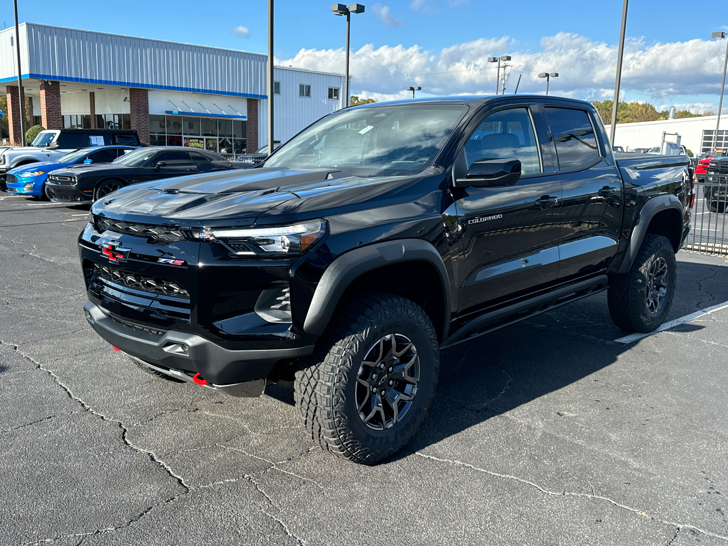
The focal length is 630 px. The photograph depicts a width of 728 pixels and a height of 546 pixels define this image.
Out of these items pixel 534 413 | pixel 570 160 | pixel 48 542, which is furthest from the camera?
pixel 570 160

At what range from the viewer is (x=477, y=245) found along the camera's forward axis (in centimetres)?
376

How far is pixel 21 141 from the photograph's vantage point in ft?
113

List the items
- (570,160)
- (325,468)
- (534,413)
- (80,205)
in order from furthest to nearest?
(80,205) > (570,160) > (534,413) > (325,468)

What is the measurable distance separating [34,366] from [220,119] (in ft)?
117

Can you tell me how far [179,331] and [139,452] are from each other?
0.88 meters

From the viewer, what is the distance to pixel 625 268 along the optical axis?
5.30 m

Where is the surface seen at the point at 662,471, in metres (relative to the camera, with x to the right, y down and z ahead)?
(1.56, 1.04, 3.28)

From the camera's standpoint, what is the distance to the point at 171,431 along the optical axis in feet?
11.9

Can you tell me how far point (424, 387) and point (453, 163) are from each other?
4.32 ft

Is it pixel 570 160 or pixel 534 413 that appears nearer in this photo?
pixel 534 413

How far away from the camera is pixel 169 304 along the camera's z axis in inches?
117

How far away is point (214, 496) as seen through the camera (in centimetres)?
297

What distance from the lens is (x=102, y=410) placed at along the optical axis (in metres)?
3.89

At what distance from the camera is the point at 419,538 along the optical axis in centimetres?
268

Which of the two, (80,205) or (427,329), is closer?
(427,329)

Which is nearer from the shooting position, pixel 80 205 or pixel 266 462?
pixel 266 462

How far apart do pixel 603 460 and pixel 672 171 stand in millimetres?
3447

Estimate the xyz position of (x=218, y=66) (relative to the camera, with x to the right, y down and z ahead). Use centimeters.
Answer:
(-851, -1207, 3656)

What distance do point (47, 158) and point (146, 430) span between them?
52.2 feet

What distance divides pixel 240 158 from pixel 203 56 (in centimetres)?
1683

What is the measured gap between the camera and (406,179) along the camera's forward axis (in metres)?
3.49

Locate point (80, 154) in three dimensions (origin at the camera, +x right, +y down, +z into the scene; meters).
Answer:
(-7.19, -3.02, 15.89)
